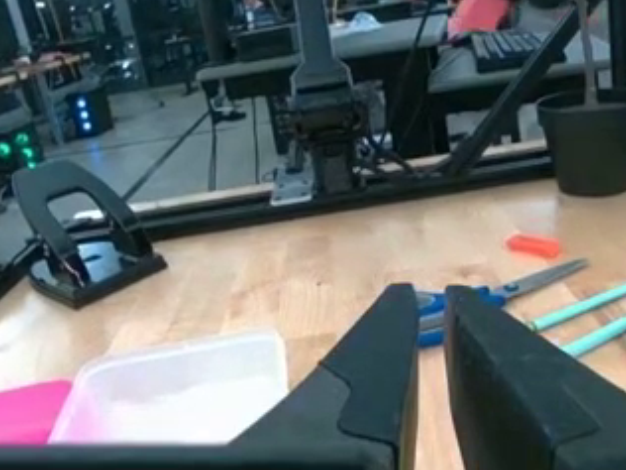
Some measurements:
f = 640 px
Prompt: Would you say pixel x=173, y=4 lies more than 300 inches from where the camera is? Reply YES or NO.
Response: NO.

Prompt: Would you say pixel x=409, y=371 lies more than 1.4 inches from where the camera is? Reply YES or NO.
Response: YES.

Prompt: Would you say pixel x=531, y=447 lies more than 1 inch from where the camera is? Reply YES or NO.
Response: YES.

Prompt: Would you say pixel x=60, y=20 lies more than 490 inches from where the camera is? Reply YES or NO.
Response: NO.

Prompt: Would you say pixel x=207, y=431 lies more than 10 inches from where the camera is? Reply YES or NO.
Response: YES.

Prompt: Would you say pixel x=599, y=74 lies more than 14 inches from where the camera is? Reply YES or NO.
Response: YES.

